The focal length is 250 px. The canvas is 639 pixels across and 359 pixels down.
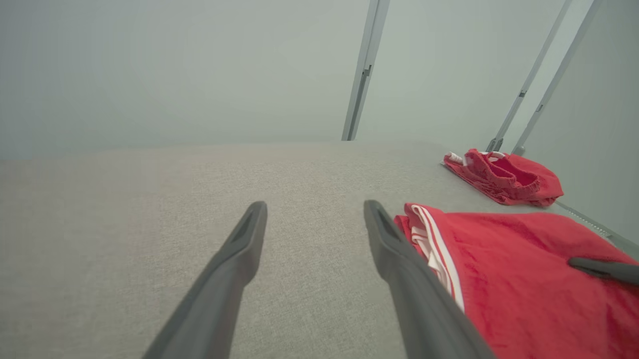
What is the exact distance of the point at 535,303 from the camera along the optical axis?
0.669 feet

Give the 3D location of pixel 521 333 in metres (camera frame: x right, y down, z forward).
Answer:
(0.164, 0.130, 0.189)

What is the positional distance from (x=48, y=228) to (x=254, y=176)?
0.215 m

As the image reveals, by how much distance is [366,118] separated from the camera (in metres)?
0.894

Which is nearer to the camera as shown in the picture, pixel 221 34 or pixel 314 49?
pixel 221 34

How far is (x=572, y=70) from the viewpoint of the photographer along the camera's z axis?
1.067 m

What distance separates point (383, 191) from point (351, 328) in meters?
0.202

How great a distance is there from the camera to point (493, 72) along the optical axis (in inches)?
39.94

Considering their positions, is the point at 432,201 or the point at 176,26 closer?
the point at 432,201

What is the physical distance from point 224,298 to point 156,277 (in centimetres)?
17.9

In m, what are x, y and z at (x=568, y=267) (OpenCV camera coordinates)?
(0.250, 0.095, 0.233)

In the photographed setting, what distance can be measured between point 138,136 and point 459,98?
1.146 meters

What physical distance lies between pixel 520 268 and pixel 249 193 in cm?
30.1

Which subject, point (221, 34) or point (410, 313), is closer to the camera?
point (410, 313)

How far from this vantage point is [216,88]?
0.616 m

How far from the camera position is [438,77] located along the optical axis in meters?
0.921

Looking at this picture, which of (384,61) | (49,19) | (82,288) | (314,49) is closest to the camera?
(82,288)

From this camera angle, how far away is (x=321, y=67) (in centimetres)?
71.4

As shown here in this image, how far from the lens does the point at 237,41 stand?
58.0 centimetres

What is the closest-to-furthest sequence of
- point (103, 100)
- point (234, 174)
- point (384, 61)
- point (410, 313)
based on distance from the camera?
point (410, 313)
point (234, 174)
point (103, 100)
point (384, 61)

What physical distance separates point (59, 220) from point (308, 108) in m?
0.629

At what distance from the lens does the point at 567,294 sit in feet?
0.672

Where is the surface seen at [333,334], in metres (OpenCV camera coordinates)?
(0.011, 0.125, 0.187)
